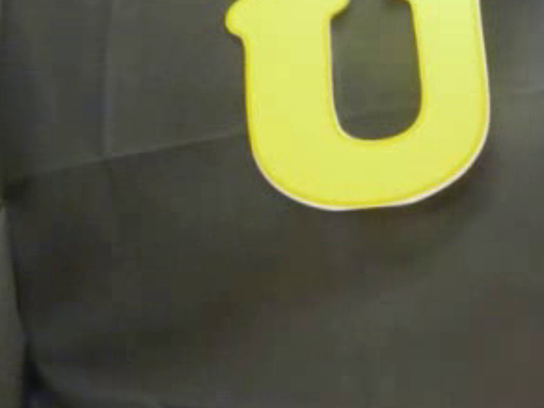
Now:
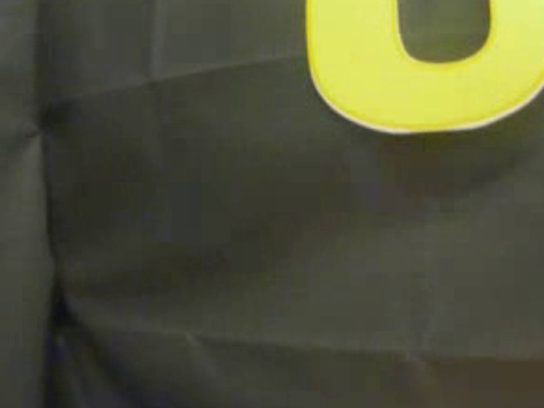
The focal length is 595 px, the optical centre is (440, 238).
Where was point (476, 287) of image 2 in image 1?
[419, 355]
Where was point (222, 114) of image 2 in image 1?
[173, 190]
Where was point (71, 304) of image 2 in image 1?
[43, 370]
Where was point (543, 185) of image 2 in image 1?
[478, 254]
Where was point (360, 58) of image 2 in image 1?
[298, 136]
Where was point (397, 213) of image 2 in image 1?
[341, 285]
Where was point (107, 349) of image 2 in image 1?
out of view
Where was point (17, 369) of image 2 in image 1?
out of view
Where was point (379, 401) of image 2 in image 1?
out of view
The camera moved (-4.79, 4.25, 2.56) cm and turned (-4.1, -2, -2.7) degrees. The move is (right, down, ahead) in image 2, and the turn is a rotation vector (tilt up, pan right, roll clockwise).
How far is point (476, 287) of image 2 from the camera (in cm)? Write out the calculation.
Same point in image 1: (419, 355)
Lens distortion: too large to triangulate
Depth by eye: about 68.9 cm
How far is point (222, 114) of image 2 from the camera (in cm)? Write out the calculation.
Same point in image 1: (173, 190)
Lens distortion: too large to triangulate
Depth by eye: about 77.4 cm
